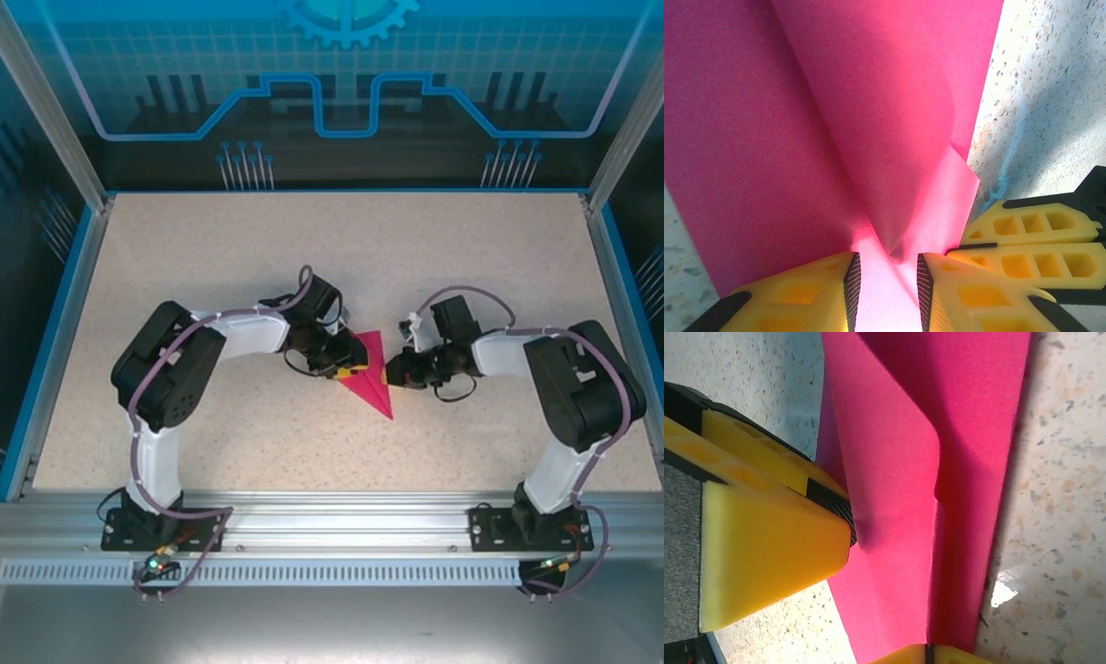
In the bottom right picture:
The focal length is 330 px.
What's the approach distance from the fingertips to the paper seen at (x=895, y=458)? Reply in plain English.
Roughly 30 mm.
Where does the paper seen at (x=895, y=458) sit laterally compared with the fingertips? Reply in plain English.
Looks like 11 mm to the left.
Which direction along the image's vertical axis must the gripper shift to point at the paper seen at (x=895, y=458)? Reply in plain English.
Up in the wrist-cam view.
